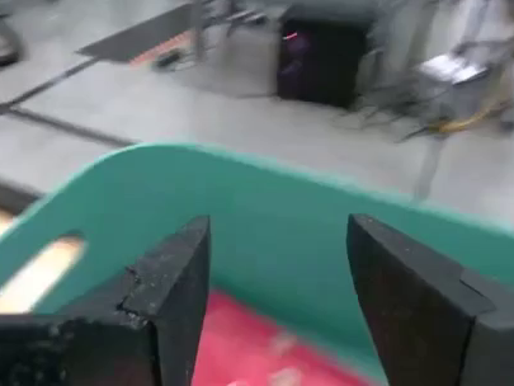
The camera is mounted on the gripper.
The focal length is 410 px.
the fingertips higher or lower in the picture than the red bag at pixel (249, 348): Higher.
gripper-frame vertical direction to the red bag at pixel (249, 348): Down.
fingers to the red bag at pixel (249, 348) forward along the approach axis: 4 in.
